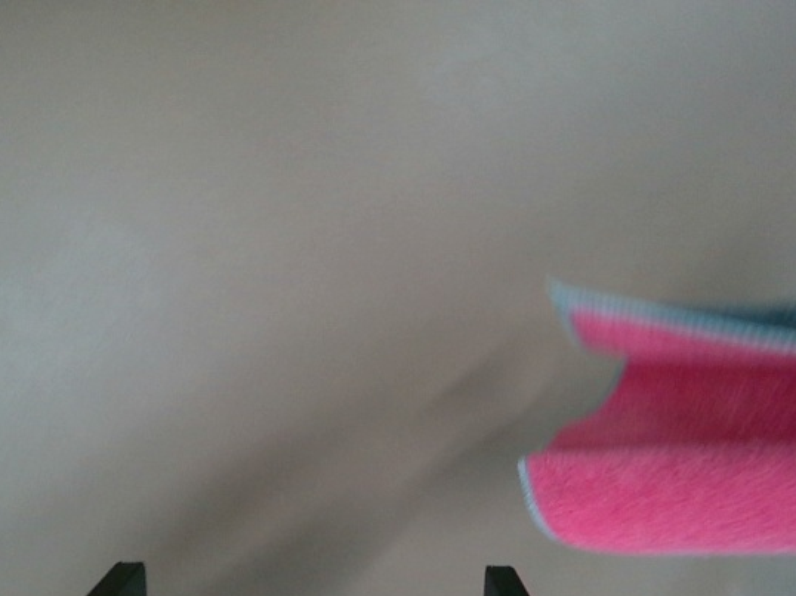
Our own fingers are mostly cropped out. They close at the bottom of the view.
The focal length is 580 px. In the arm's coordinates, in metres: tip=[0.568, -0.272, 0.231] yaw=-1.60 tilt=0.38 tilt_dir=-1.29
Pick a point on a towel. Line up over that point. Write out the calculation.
Towel: pixel (699, 457)
Where the gripper would land: (214, 462)
Gap right in the image ≈ 0.192 m
Gap up in the image ≈ 0.018 m
Image right, in the arm's axes = (cos(yaw), sin(yaw)) = (cos(-1.60), sin(-1.60)) = (-0.029, -1.000)
Image up, in the arm's axes = (-sin(yaw), cos(yaw)) = (1.000, -0.029)
Move = gap right · image right + gap up · image up = 0.192 · (-0.029, -1.000) + 0.018 · (1.000, -0.029) = (0.012, -0.193) m
Target = tip + move = (0.568, -0.272) + (0.012, -0.193) = (0.580, -0.465) m
Distance to move = √(0.012² + (-0.193)²) = 0.193 m
Lined up to begin with (within 0.02 m)? 0.193 ≥ 0.02, so no
